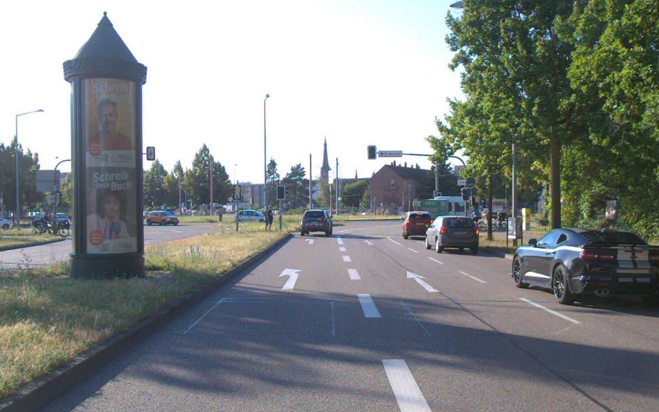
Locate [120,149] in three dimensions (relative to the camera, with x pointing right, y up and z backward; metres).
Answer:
(-4.31, 1.12, -14.19)

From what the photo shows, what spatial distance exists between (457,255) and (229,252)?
346 inches

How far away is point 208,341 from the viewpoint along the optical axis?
835 centimetres

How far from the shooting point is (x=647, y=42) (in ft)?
50.9

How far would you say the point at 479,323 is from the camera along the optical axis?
32.5 ft

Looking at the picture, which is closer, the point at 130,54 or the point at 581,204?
the point at 130,54

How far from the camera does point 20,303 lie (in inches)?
360

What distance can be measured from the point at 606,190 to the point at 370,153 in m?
19.3

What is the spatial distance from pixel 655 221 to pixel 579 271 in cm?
1640

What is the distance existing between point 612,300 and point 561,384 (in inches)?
201

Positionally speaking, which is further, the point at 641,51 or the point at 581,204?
the point at 581,204

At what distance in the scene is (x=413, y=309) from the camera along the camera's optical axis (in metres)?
11.3

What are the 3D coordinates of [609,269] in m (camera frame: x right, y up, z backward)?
(4.59, -0.99, -11.32)

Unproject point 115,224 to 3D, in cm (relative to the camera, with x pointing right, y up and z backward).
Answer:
(-438, -35, -1406)

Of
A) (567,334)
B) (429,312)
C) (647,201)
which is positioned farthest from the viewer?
(647,201)

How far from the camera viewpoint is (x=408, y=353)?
7750mm

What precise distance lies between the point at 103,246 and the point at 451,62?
15.6 metres

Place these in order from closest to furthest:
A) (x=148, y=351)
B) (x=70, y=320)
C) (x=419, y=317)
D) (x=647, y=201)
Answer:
(x=148, y=351), (x=70, y=320), (x=419, y=317), (x=647, y=201)

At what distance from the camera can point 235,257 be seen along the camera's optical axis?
65.8 ft

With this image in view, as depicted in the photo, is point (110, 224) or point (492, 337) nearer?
point (492, 337)

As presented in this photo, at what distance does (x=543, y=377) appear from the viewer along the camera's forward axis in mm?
6634

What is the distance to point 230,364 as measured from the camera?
284 inches

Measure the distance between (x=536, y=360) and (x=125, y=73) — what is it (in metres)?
10.3
